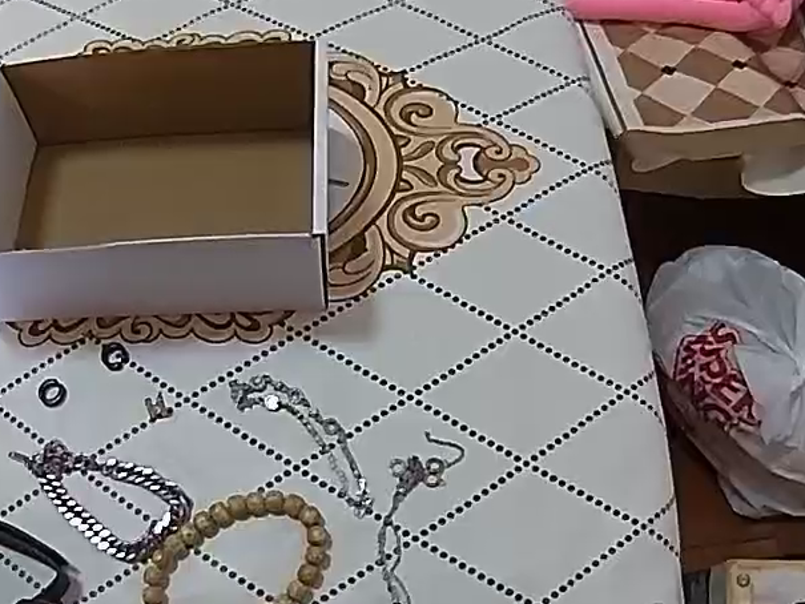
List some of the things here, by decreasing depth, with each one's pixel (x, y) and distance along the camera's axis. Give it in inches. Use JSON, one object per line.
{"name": "silver chain bracelet", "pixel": [268, 393], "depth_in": 15.2}
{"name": "silver chain bracelet", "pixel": [55, 460], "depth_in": 14.3}

